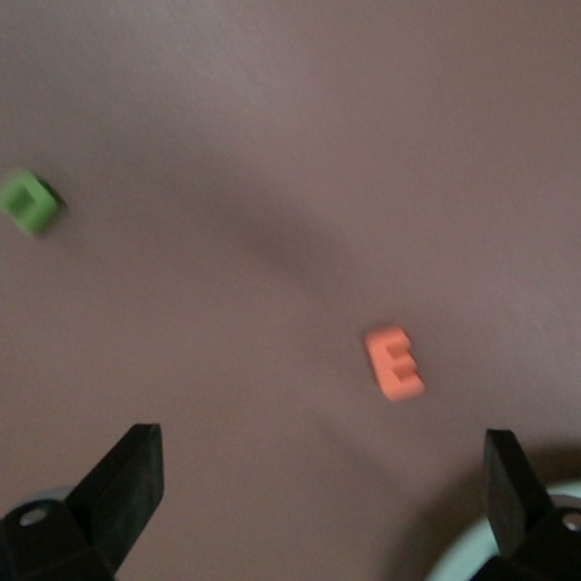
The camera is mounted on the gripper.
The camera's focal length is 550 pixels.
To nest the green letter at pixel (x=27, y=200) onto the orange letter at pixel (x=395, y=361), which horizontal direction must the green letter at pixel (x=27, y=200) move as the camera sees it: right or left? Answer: right
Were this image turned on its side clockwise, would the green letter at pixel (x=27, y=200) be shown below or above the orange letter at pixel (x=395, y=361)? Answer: above
